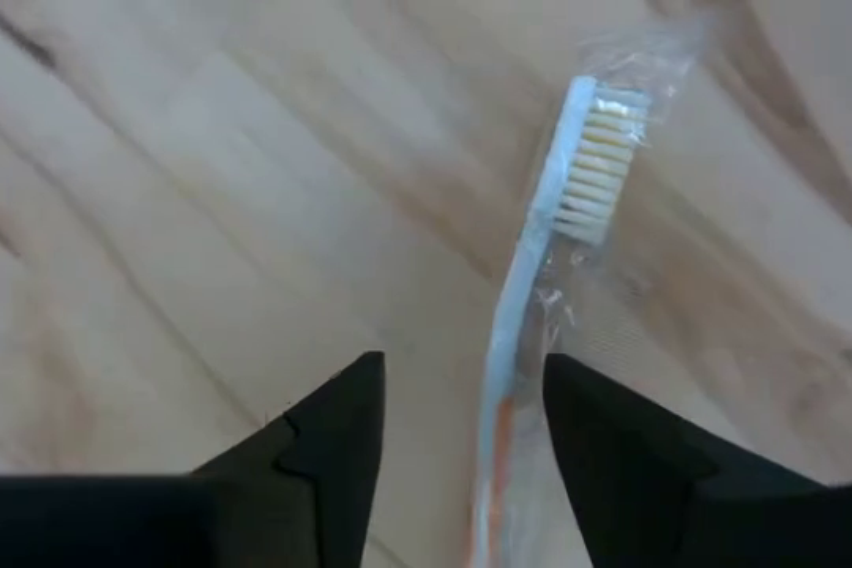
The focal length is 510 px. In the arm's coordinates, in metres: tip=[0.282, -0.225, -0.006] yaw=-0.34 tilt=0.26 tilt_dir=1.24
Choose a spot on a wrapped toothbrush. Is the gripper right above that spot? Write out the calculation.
Wrapped toothbrush: pixel (541, 270)
Going straight down, the gripper lands at: (463, 366)
Error right in the picture ≈ 0.017 m
Error up in the picture ≈ 0.022 m
Picture right, in the arm's axes = (cos(yaw), sin(yaw)) = (cos(-0.34), sin(-0.34)) = (0.943, -0.333)
Picture up, in the arm's axes = (-sin(yaw), cos(yaw)) = (0.333, 0.943)
Move = error right × picture right + error up × picture up = 0.017 × (0.943, -0.333) + 0.022 × (0.333, 0.943) = (0.023, 0.015) m
Goal = tip + move = (0.282, -0.225) + (0.023, 0.015) = (0.305, -0.210) m
Distance to move = √(0.023² + 0.015²) = 0.027 m
Lined up (within 0.02 m)? 0.027 ≥ 0.02, so no
